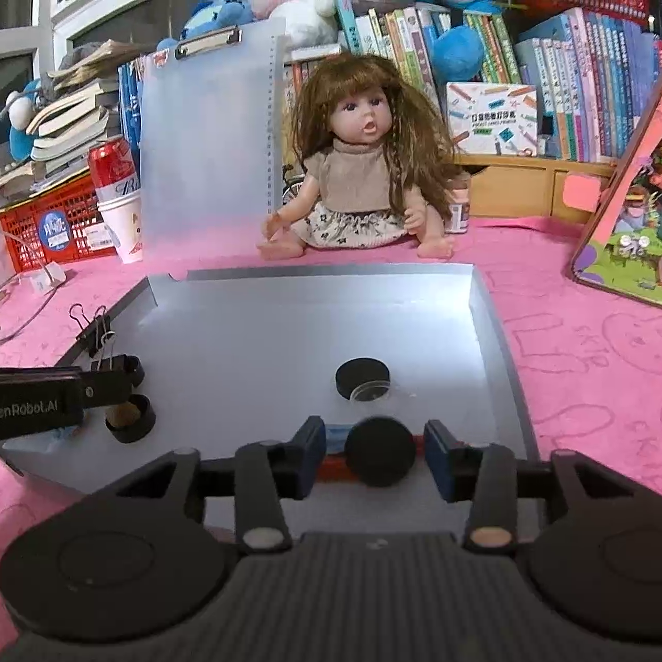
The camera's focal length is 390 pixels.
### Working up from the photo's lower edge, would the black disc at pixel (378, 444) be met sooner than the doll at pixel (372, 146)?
yes

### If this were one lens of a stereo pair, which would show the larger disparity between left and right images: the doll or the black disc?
the black disc

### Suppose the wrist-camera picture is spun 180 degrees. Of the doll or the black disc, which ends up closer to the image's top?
the black disc

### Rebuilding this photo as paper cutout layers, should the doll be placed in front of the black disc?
no

